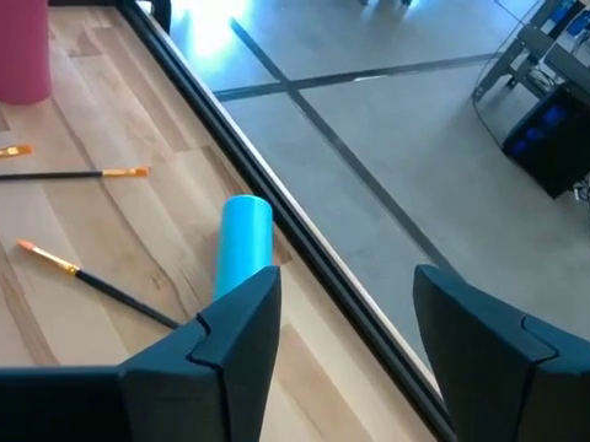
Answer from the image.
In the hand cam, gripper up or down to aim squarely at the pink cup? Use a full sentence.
Seen from the hand camera, aiming at the pink cup calls for a shift up.

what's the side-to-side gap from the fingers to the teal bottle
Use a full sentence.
Seen from the wrist camera, the teal bottle is offset from the fingertips by 7.7 cm to the left.

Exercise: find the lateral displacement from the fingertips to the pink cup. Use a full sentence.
Measured left/right from the fingertips, the pink cup sits 29.4 cm to the left.

